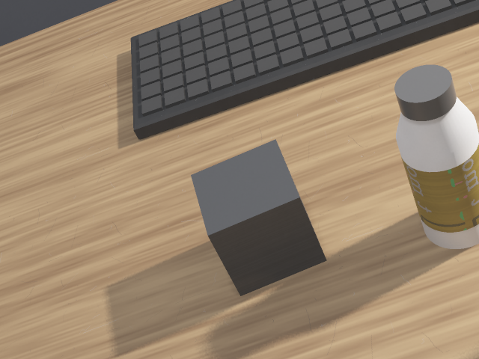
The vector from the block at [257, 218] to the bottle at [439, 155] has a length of eleven centimetres.
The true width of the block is six centimetres.
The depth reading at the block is fifty-four centimetres.
